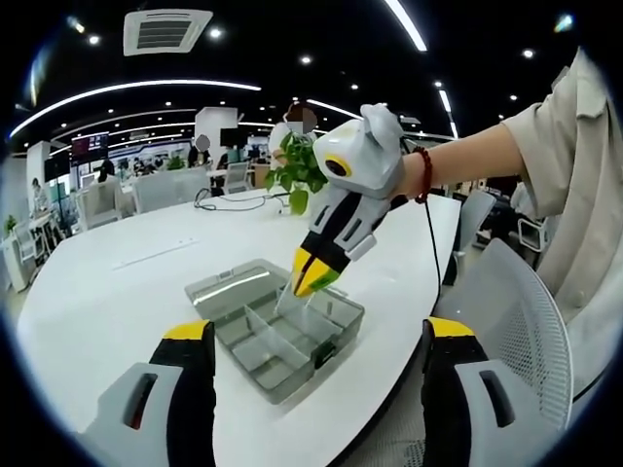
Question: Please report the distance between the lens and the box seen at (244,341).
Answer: It's about 23.4cm away.

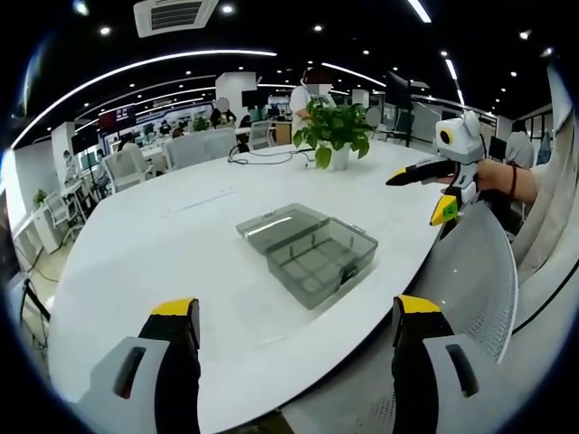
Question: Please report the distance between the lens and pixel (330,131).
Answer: It's about 70.3cm away.

